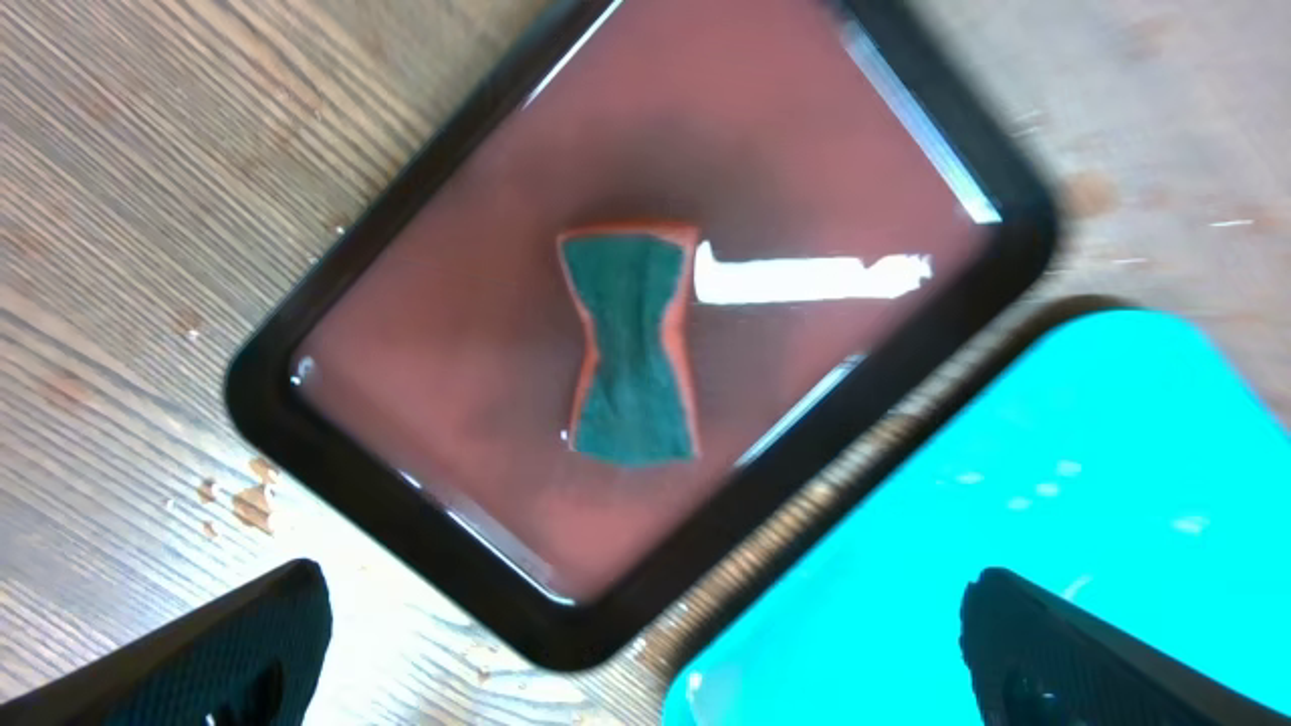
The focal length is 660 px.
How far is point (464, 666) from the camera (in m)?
0.32
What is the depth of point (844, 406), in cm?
28.5
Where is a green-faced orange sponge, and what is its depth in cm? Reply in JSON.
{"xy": [626, 261], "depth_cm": 23.4}
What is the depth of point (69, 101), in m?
0.24
